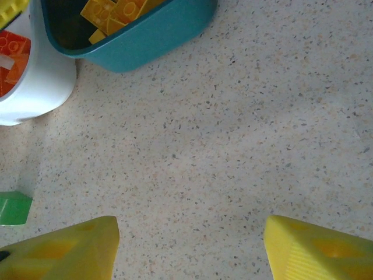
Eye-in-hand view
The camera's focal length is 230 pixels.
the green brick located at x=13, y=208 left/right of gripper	Left
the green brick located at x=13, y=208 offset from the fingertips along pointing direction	5.2 in
